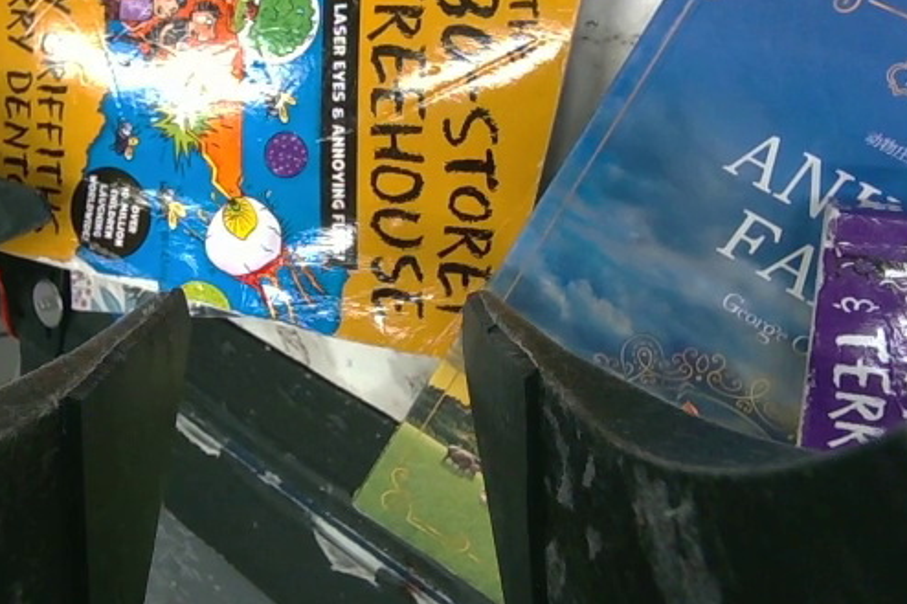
Lateral offset, tool tip to the purple Treehouse book at pixel (869,371)? No need to be exact. Don't use digits. right by twelve centimetres
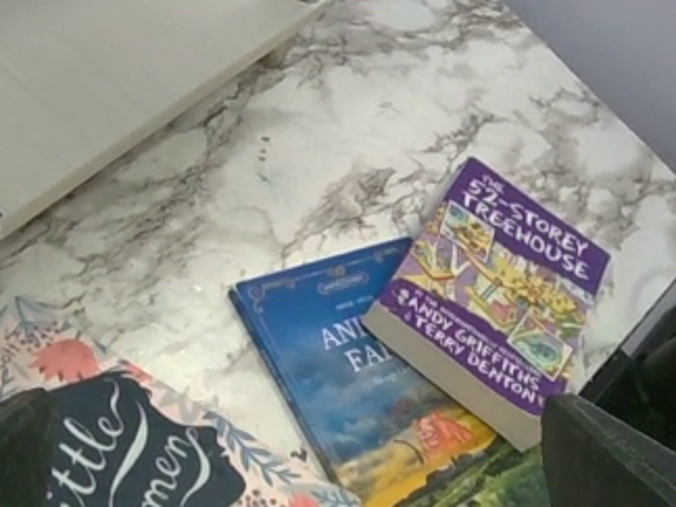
Lateral offset, tool tip to the book at pixel (455,501)? No need to be exact. Don't use digits. right by eight centimetres
